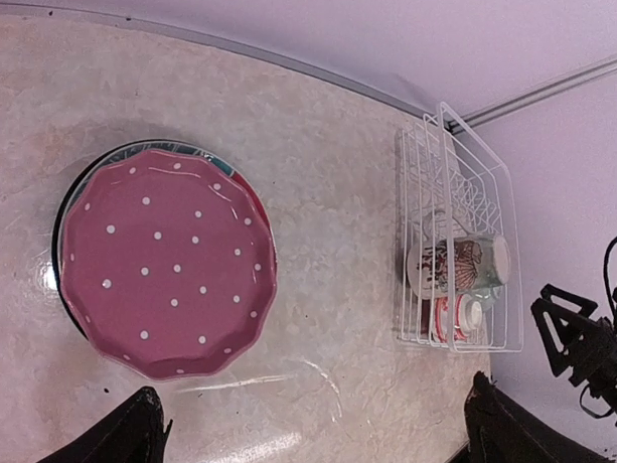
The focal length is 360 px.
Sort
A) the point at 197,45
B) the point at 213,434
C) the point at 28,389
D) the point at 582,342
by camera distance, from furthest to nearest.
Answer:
1. the point at 197,45
2. the point at 213,434
3. the point at 582,342
4. the point at 28,389

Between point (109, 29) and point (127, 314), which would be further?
point (109, 29)

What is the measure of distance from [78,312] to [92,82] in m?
0.24

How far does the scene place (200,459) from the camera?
0.30m

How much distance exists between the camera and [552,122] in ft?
2.20

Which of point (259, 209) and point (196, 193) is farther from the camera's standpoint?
point (259, 209)

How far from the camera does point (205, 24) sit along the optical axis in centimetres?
41.5

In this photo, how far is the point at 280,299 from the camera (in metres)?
0.40

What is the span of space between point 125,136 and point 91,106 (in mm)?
51

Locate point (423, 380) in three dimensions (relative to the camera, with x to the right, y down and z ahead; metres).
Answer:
(0.193, 0.252, 0.544)

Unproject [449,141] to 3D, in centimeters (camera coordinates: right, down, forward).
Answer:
(33.6, -21.5, 78.6)

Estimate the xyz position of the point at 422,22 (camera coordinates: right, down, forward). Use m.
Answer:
(0.174, -0.320, 0.462)

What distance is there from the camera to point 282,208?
434 mm

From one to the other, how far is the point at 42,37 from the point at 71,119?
0.376 ft

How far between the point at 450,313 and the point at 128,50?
1.680 feet

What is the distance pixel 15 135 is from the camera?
9.76 inches

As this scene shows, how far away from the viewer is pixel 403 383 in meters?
0.51

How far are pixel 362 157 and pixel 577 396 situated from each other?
72.9 centimetres

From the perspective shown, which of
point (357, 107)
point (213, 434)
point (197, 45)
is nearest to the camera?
point (213, 434)

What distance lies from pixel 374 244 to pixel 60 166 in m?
0.43

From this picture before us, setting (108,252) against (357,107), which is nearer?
(108,252)

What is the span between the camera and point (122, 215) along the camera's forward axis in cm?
26.4

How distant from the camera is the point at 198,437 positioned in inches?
12.00
